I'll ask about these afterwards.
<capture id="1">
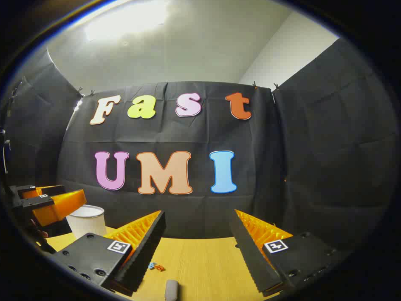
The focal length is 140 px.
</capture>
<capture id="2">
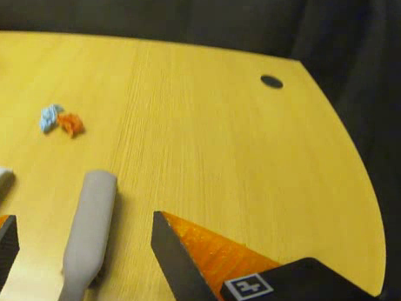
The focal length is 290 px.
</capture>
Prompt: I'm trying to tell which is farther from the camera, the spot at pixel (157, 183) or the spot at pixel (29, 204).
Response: spot at pixel (157, 183)

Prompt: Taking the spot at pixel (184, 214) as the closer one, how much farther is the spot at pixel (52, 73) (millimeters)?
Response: 124

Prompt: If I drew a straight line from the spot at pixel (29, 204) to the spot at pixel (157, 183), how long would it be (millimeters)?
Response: 139

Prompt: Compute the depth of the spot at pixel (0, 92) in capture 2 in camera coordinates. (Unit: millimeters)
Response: 353

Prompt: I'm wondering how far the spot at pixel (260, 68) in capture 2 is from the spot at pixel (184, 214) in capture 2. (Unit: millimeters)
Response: 436

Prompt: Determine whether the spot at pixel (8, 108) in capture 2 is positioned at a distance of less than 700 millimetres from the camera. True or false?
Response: True.

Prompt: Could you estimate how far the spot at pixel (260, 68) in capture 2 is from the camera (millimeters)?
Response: 601

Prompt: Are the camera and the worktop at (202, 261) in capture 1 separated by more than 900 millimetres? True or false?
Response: False.

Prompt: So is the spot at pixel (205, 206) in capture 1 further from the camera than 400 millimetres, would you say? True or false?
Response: True.

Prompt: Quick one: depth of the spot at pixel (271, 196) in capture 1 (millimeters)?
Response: 815

